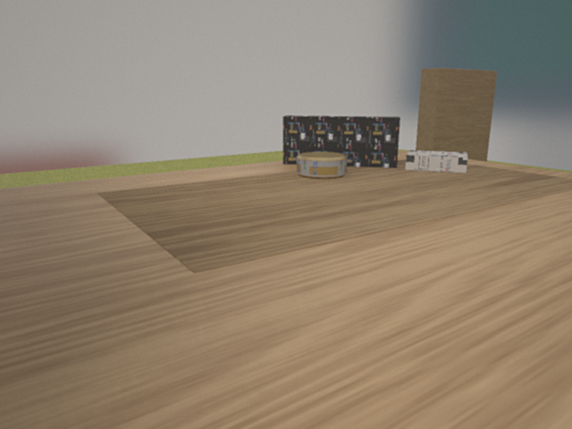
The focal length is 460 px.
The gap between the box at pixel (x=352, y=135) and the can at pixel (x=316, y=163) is 63 mm.
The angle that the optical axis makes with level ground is 15°.
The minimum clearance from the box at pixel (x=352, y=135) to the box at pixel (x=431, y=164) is 17 mm.
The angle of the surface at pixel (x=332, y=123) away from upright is 0°.
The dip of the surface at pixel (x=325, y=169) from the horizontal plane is 90°.
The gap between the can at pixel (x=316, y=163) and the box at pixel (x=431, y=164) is 126 mm.
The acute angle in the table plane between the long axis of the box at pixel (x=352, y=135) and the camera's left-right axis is 13°.
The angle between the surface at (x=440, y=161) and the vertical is 1°.
